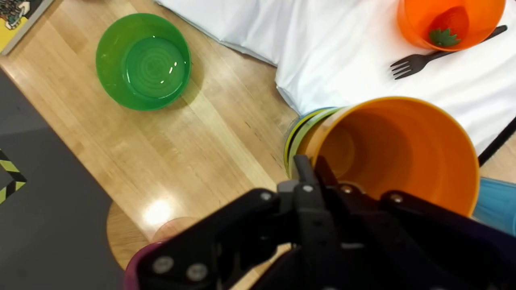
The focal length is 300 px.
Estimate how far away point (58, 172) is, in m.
1.48
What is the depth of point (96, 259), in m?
1.53
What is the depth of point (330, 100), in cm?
40.7
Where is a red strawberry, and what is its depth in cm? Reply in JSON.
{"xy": [452, 24], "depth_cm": 35.7}
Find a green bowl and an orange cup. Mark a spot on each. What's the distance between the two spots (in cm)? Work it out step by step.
Green bowl: at (110, 66), depth ≈ 39.1 cm
Orange cup: at (407, 153), depth ≈ 21.3 cm
Offset in the image plane ≈ 32.2 cm
Depth offset = 39.1 − 21.3 = 17.8 cm
Straight-line distance = √(offset in the image plane² + depth offset²) = √(32.2² + 17.8²) = 36.8 cm
